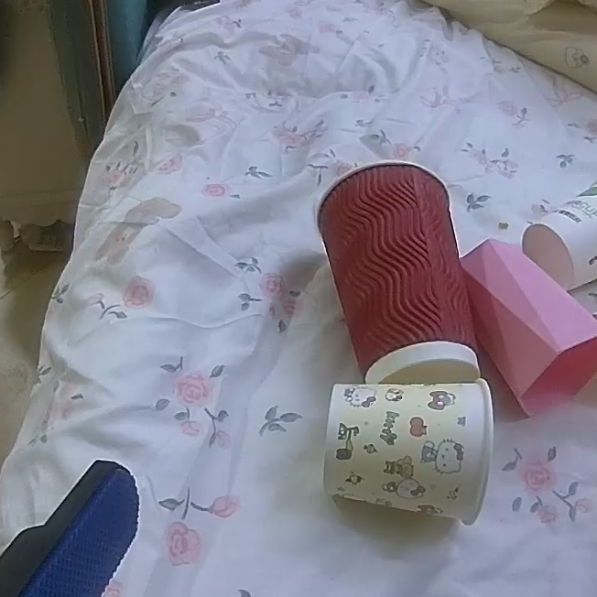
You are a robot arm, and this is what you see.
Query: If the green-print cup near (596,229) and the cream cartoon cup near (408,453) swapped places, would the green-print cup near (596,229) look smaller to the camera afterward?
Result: no
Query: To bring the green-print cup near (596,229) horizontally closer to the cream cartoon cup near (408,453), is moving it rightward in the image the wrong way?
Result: yes
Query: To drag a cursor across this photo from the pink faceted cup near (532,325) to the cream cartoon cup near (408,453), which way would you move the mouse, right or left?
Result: left
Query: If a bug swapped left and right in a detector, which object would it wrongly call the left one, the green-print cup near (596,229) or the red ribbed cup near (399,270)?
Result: the green-print cup
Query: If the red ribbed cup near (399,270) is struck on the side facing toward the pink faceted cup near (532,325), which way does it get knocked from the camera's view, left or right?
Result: left
